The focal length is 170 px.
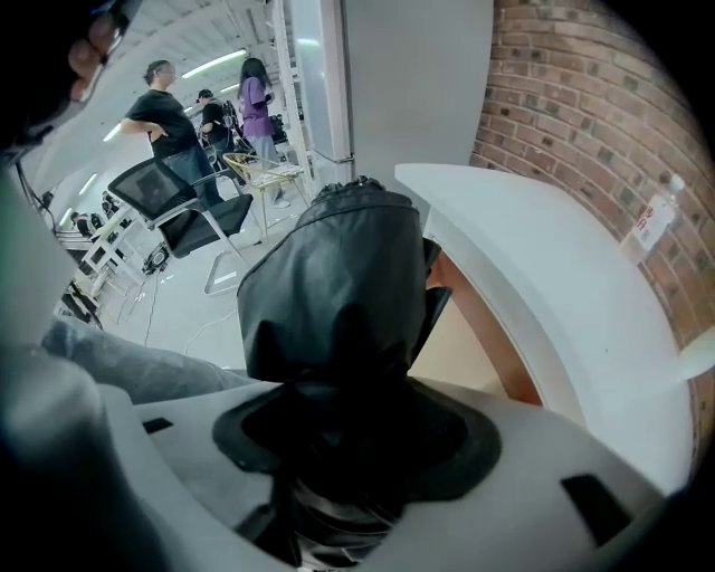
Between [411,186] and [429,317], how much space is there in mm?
141

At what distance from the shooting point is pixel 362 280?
0.258ft

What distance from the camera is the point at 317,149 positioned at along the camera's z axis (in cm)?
49.4

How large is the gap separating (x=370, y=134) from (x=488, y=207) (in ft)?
1.31

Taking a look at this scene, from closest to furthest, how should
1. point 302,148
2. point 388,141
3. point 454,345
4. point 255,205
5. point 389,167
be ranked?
1. point 454,345
2. point 388,141
3. point 389,167
4. point 302,148
5. point 255,205

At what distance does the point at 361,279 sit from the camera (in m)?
0.08

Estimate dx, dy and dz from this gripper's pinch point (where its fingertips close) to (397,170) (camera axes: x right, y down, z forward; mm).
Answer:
(57, -196, 68)

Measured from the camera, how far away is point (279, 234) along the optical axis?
131.6cm

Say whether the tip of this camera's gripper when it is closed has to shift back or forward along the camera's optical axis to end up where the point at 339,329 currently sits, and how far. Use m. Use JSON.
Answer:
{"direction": "back", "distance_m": 0.028}

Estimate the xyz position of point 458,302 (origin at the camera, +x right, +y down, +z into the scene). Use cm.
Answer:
(18.7, 2.1, 27.9)

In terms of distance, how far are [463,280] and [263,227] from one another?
1541 millimetres

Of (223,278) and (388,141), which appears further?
(223,278)

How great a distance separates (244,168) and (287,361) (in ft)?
3.74

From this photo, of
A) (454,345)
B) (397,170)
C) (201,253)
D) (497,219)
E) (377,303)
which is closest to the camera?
(377,303)

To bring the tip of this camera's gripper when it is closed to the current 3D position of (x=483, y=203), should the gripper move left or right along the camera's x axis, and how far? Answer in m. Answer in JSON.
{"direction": "right", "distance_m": 0.138}

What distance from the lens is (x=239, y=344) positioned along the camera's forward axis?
77.6 cm

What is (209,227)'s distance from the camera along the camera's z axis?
69.7 cm

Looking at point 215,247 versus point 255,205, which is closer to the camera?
point 215,247

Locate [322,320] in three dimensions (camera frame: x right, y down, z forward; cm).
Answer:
(-1.6, 1.4, 8.0)

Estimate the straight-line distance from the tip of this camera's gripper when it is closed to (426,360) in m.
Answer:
0.23

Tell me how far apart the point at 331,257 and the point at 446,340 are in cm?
28.4

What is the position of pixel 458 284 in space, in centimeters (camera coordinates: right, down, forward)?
(16.9, -1.0, 25.3)

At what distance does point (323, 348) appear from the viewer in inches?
3.19

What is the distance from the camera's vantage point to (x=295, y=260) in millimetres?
86

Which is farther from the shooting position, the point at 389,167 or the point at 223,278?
the point at 223,278

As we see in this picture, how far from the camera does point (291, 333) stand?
0.09 metres

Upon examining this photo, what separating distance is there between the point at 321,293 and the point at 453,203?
0.474 feet
